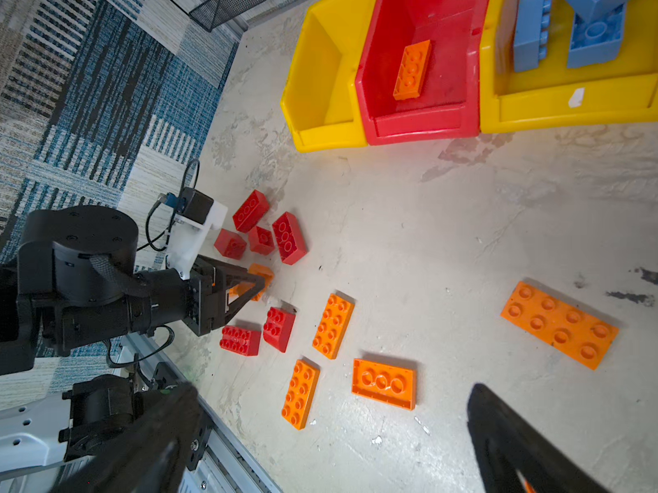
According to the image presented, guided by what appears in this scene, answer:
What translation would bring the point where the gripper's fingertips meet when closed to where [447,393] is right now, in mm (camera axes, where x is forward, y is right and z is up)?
(152, 105, -73)

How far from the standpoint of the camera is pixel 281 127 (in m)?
0.491

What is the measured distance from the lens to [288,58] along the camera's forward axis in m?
0.535

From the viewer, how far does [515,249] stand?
0.241 metres

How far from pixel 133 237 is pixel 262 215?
23.9cm

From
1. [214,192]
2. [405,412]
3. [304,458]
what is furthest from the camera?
[214,192]

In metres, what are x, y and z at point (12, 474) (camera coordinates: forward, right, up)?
(0.313, -0.349, -0.236)

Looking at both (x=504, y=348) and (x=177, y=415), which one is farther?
(x=504, y=348)

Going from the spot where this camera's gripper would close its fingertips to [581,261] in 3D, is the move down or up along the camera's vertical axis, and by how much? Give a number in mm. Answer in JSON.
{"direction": "up", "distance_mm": 38}

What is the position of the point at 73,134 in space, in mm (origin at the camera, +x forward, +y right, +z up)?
(548, -501, 207)

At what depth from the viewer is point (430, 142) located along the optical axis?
31.1cm

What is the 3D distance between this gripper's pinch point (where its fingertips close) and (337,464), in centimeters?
25.7

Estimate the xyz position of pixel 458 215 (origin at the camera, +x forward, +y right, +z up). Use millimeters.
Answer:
(276, 129, 29)

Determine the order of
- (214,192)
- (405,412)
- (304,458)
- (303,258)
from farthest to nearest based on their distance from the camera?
1. (214,192)
2. (303,258)
3. (304,458)
4. (405,412)

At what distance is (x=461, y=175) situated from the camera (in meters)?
0.283

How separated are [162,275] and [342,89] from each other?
0.341 meters

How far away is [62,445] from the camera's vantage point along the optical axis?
0.330m

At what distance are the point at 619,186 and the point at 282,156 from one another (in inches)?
16.23

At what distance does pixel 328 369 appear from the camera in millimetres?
325

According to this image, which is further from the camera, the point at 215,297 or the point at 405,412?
the point at 215,297

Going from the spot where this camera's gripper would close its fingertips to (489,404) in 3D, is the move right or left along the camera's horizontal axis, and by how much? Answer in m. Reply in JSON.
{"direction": "right", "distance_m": 0.047}

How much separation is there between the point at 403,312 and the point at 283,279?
0.603 feet

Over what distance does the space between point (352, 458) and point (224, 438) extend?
0.704 ft

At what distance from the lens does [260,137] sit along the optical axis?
0.526m

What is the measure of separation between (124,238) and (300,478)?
0.296m

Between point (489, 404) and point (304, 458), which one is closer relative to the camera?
point (489, 404)

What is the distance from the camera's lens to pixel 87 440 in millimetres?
345
